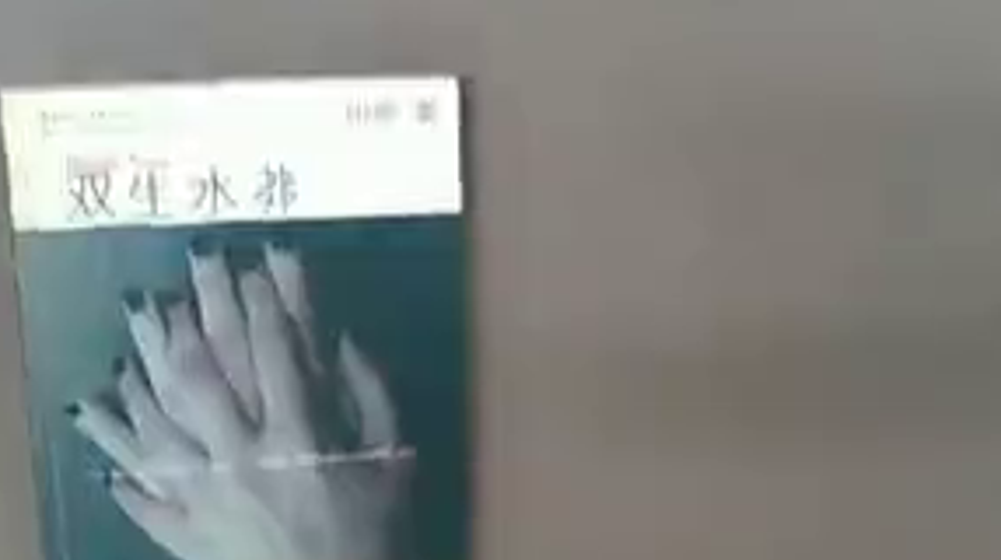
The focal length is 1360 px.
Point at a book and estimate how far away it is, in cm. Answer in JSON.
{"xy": [243, 260], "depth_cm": 50.5}
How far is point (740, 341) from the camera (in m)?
0.532
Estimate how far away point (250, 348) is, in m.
0.513
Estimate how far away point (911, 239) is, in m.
0.521
